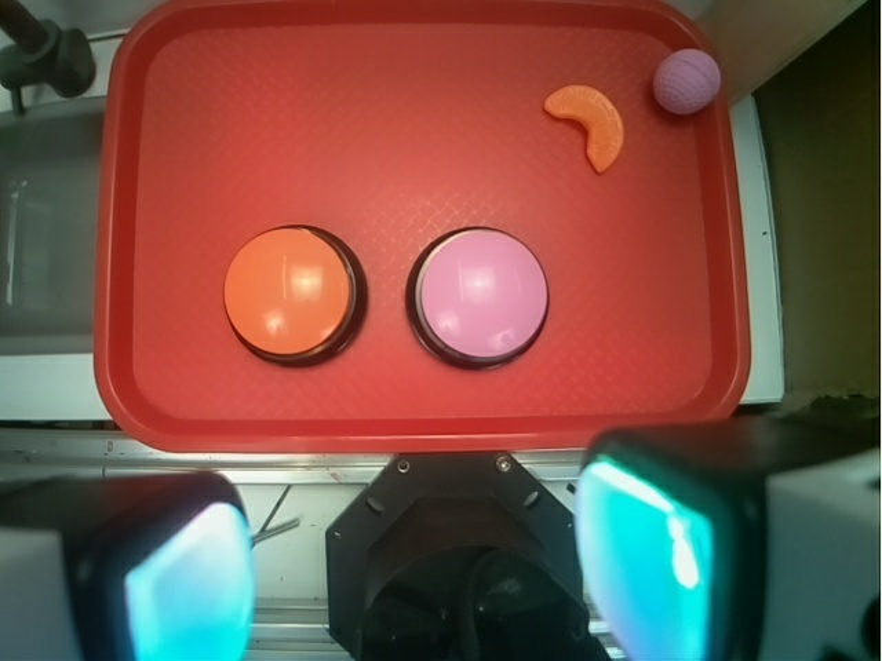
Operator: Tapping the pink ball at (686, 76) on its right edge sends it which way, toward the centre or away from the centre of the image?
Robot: Toward the centre
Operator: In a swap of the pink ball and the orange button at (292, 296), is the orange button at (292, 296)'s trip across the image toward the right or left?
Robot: Right
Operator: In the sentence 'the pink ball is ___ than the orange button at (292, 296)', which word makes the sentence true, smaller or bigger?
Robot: Smaller
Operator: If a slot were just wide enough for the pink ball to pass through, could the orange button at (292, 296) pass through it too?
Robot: No
